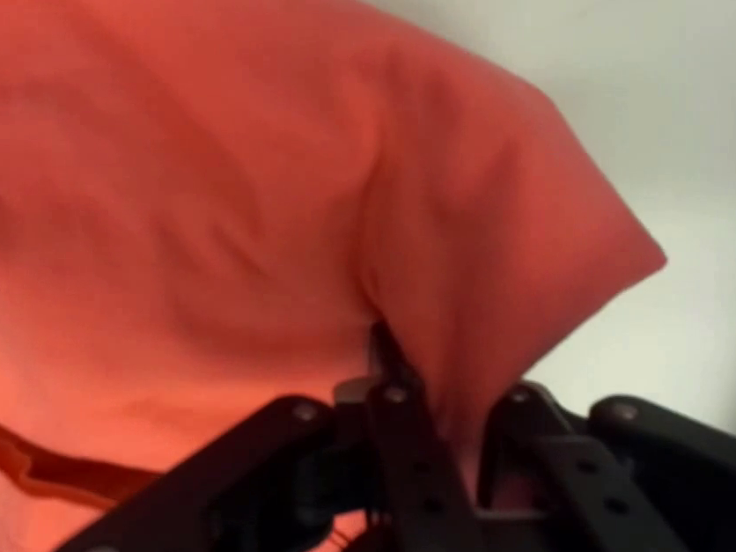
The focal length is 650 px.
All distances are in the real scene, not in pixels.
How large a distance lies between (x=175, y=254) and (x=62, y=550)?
0.100 metres

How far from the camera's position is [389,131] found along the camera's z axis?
0.523ft

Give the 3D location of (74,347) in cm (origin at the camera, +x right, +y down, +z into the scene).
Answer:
(-8.4, 2.0, 17.7)

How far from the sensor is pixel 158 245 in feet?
0.563

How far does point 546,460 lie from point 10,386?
0.152m

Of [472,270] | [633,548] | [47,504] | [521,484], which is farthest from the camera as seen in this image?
[47,504]

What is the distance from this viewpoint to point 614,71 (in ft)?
0.630

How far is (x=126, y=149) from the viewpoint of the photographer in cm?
16.3

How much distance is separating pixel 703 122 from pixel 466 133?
0.315 feet

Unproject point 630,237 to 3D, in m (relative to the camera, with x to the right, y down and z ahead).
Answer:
(0.052, -0.008, 0.137)

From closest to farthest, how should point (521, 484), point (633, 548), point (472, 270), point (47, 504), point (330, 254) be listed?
point (633, 548) → point (521, 484) → point (472, 270) → point (330, 254) → point (47, 504)

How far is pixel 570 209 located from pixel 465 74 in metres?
0.039

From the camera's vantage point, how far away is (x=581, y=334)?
23.4 centimetres

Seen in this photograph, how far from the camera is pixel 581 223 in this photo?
5.39 inches

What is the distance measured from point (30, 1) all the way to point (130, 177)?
4.7 cm

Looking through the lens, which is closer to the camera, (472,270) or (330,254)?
(472,270)

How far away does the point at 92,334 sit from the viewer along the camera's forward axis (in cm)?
17.6

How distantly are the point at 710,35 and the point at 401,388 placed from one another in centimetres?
13.8

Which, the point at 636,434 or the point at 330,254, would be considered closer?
the point at 636,434

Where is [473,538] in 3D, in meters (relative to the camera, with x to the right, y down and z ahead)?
(0.013, 0.033, 0.083)

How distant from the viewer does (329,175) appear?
164 millimetres

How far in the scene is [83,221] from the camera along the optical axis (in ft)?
0.551

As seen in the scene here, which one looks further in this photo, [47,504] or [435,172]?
[47,504]
